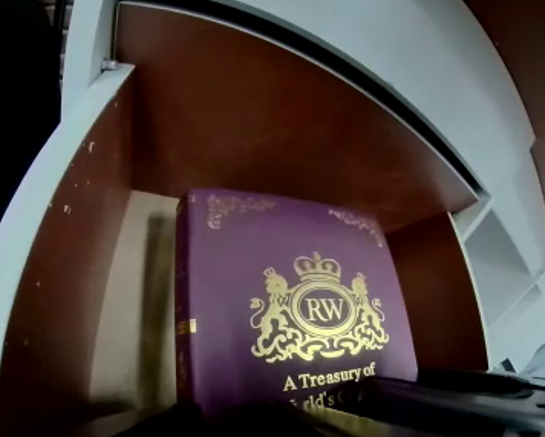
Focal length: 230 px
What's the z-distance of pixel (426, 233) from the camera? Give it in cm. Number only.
22.2

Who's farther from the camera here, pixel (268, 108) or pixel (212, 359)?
pixel (268, 108)

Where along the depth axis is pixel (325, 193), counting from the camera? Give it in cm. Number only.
17.8

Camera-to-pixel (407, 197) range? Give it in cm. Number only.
18.5

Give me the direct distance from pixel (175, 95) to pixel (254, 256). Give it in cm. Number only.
8.8

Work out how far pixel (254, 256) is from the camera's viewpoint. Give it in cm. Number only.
11.5

